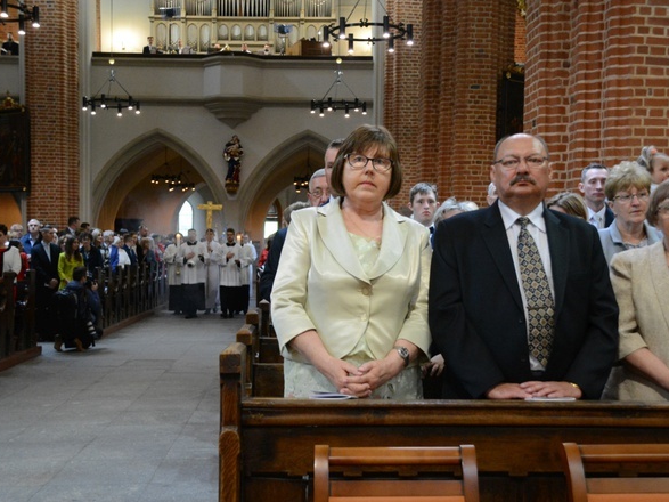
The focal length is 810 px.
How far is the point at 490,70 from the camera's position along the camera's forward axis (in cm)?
1153

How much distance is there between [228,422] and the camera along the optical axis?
95.1 inches

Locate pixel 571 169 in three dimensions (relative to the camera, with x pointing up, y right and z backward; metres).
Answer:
(0.65, 1.89, -6.43)

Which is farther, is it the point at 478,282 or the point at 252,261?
the point at 252,261

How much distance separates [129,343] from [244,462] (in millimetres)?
9879

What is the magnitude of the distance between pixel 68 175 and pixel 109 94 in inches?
116

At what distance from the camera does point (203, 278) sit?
17.0 metres

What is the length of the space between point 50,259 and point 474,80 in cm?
659

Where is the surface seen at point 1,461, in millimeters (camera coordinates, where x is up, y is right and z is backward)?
(-1424, -2253, -5496)

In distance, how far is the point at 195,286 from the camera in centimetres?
1668

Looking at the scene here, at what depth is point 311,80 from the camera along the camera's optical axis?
23.5m

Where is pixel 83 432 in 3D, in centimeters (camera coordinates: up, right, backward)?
(-143, -197, -636)

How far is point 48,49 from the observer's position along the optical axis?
20.9m

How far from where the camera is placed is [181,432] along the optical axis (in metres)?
6.43

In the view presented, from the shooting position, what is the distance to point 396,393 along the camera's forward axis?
303 cm

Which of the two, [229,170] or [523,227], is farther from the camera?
[229,170]

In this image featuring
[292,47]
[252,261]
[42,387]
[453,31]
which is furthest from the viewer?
[292,47]

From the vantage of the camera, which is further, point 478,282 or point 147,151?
point 147,151

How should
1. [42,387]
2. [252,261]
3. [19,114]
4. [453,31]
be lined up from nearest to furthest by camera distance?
[42,387] → [453,31] → [252,261] → [19,114]

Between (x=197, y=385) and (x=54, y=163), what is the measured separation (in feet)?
47.2

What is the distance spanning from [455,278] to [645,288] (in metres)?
0.75

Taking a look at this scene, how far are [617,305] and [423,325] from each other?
2.34 feet

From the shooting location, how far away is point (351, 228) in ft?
10.2
